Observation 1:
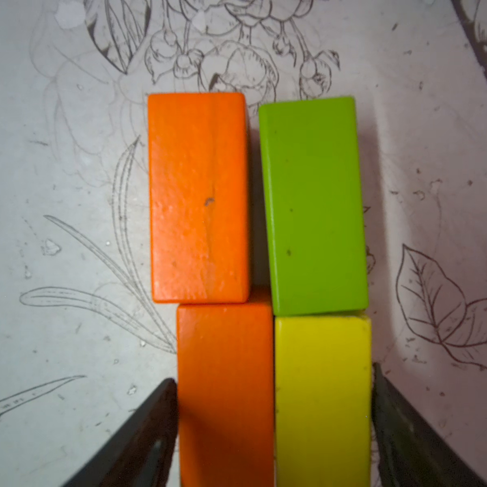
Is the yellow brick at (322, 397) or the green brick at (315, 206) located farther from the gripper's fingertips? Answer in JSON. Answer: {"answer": "green brick"}
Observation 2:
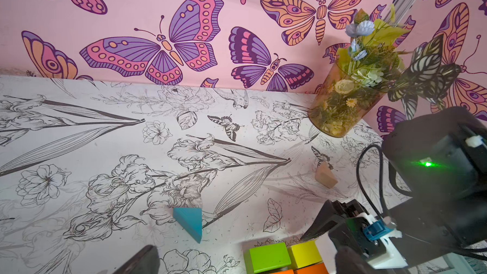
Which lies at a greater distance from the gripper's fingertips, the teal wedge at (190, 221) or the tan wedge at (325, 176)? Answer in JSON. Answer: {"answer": "tan wedge"}
